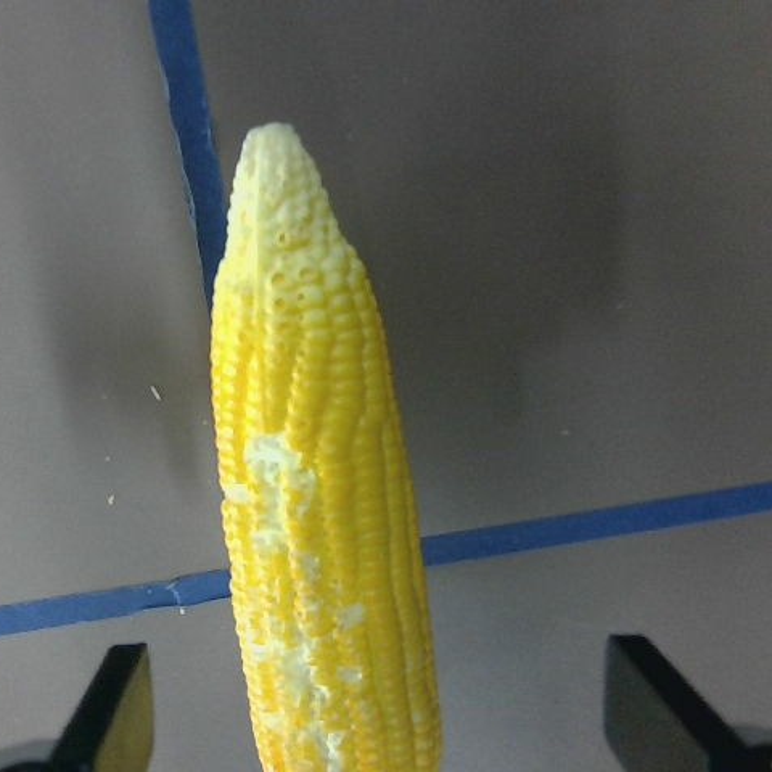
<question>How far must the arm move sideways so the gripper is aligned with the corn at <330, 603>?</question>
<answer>0.9 cm to the left</answer>
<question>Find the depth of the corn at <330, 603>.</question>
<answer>17.8 cm</answer>
